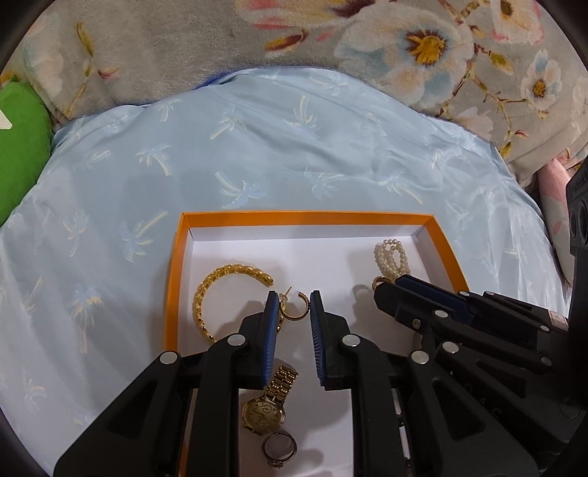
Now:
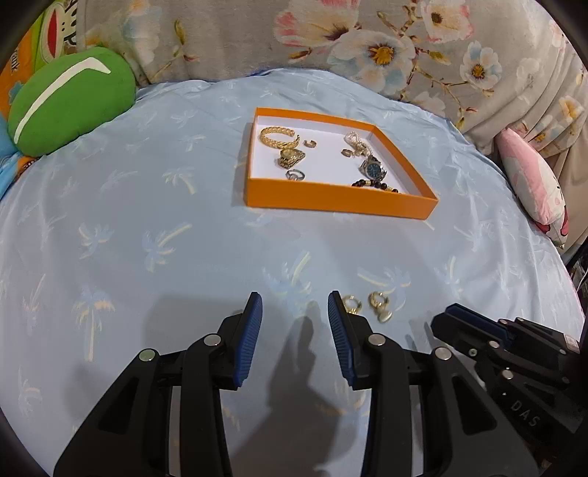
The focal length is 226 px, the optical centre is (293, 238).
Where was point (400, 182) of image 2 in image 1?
hidden
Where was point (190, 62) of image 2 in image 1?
[108, 81]
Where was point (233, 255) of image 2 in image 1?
out of view
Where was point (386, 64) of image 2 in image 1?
[431, 64]
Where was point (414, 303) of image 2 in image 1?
out of view
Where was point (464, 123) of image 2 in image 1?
[511, 150]
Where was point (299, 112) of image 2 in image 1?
[282, 213]
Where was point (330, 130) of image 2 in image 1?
[349, 236]
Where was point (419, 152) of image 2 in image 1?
[477, 236]
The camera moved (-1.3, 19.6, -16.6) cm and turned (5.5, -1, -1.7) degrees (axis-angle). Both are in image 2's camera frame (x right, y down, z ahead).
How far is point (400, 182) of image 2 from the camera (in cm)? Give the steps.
In image 1: hidden, so can't triangulate
Depth ≈ 28.0 cm
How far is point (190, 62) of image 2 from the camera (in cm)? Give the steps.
In image 1: (108, 81)
Lens distortion: too large to triangulate
Depth ≈ 37.0 cm
